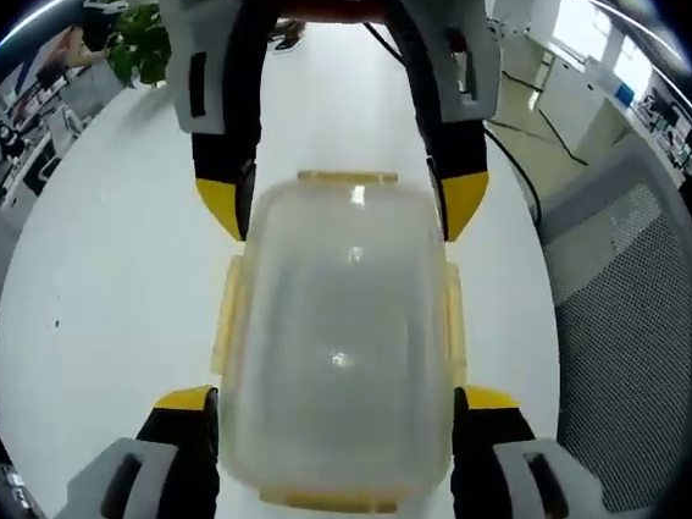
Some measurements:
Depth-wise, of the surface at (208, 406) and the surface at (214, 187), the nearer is the surface at (208, 406).
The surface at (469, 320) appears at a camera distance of 18.5 cm.
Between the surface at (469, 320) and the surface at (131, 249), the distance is 35.4 cm.
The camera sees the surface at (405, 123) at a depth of 29.6 cm.
